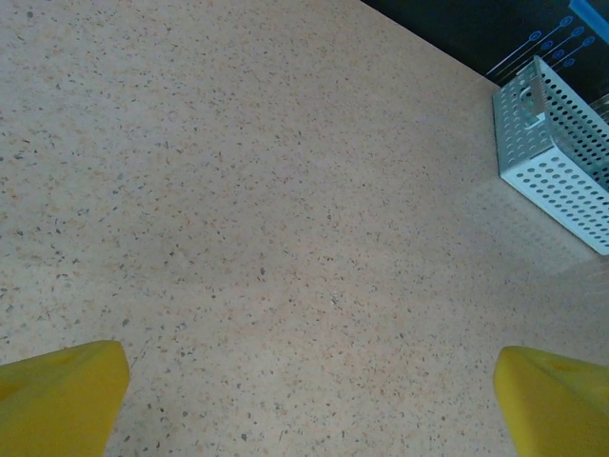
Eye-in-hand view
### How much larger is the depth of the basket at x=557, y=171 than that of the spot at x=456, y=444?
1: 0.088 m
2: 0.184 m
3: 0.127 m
2: 0.184 m

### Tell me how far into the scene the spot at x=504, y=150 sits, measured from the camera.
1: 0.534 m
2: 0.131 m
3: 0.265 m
1: 0.534 m

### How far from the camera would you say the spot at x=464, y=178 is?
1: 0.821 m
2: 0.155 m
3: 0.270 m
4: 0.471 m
4: 0.471 m

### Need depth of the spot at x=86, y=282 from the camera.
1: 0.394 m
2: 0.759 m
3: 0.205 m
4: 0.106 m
3: 0.205 m

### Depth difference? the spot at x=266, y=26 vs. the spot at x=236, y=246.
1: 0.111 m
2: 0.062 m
1: 0.111 m

